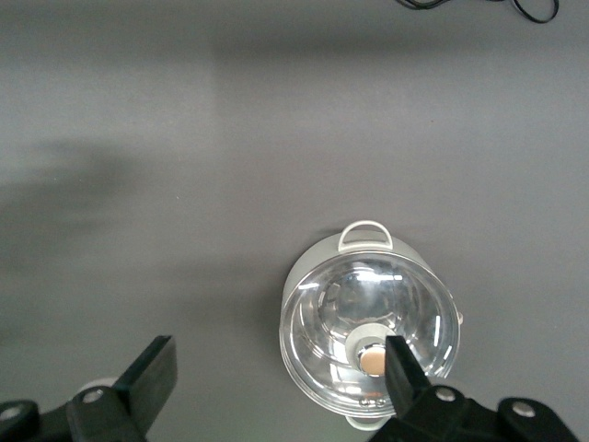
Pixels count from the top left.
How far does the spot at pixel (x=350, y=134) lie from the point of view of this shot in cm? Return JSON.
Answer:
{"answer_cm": 55.8}
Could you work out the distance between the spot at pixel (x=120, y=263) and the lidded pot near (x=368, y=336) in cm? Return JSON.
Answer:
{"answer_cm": 42.9}
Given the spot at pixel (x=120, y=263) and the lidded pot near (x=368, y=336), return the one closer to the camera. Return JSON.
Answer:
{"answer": "lidded pot near (x=368, y=336)"}
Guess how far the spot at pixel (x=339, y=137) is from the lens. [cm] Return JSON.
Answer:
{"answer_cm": 55.9}
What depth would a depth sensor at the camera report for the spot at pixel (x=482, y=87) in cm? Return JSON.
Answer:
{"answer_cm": 54.2}
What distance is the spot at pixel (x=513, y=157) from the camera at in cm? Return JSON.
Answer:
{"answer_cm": 55.7}
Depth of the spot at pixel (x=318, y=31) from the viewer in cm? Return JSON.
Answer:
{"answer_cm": 53.6}
